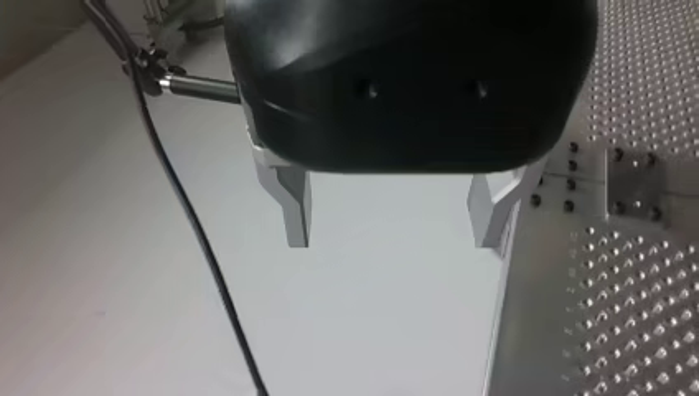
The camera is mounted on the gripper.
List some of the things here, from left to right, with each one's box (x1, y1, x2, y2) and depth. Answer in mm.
black metal rod: [160, 74, 241, 104]; 721 mm
perforated metal plate: [485, 0, 699, 396]; 395 mm
small metal bracket: [605, 148, 669, 224]; 483 mm

